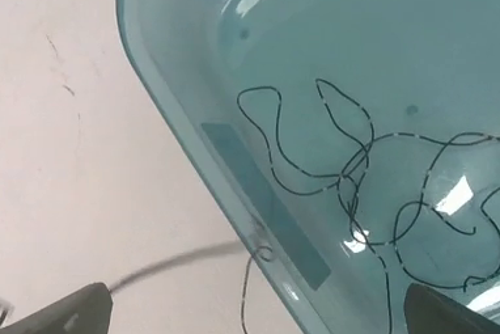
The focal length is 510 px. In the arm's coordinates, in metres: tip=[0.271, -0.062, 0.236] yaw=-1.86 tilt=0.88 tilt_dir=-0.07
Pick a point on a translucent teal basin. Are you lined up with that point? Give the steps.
Translucent teal basin: pixel (394, 119)
Spot straight below the gripper: (338, 246)
Error right in the picture ≈ 0.038 m
Error up in the picture ≈ 0.087 m
Picture right, in the arm's axes = (cos(yaw), sin(yaw)) = (cos(-1.86), sin(-1.86)) = (-0.285, -0.958)
Picture up, in the arm's axes = (-sin(yaw), cos(yaw)) = (0.958, -0.285)
Move = error right · picture right + error up · picture up = 0.038 · (-0.285, -0.958) + 0.087 · (0.958, -0.285) = (0.073, -0.061) m
Goal = tip + move = (0.271, -0.062) + (0.073, -0.061) = (0.344, -0.123) m
Length of the move = √(0.073² + (-0.061)²) = 0.095 m
Lined up (within 0.02 m)? 0.095 ≥ 0.02, so no
